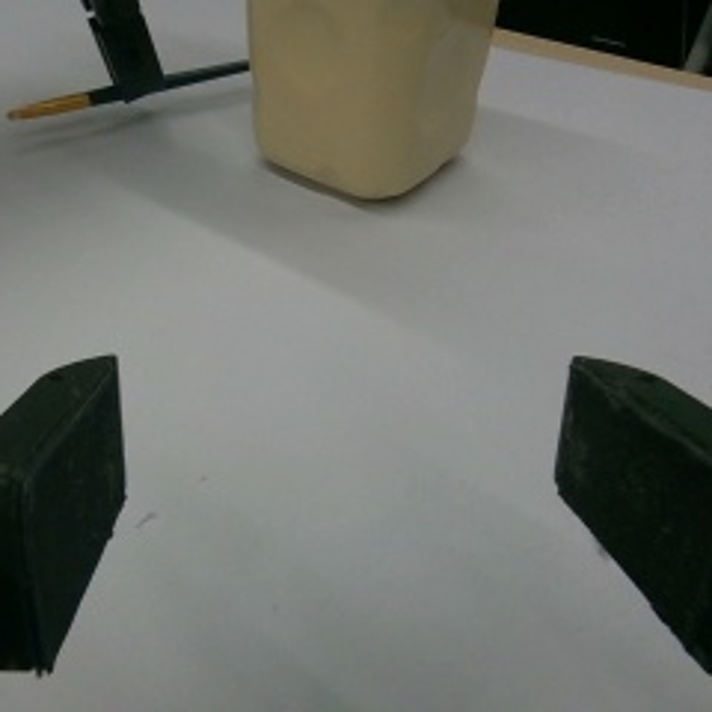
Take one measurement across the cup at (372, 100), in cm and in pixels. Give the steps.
True size ~ 9.5 cm
Opposite edges: (253, 100), (476, 100)
Size in pixels = 476 - 253 = 223 px
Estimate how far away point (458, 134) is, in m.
0.281
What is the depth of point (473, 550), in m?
0.163
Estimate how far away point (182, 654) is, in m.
0.145
